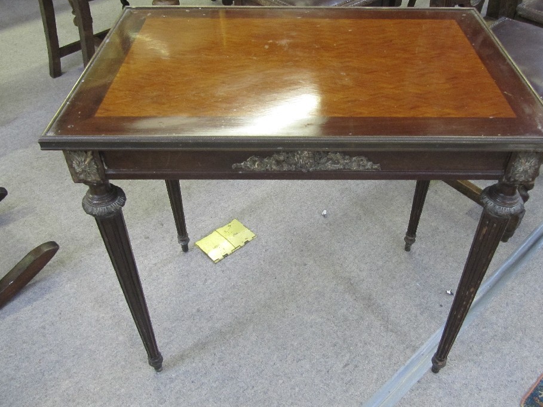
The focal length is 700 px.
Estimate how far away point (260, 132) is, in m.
1.099
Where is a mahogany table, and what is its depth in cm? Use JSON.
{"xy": [304, 117], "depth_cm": 113.8}
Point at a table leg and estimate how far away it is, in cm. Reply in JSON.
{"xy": [479, 258], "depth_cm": 128.6}
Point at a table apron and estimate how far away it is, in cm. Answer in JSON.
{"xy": [301, 169], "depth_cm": 115.4}
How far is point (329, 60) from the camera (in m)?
1.292
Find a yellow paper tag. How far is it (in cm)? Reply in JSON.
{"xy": [225, 240], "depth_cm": 183.2}
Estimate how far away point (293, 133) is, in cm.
110.0
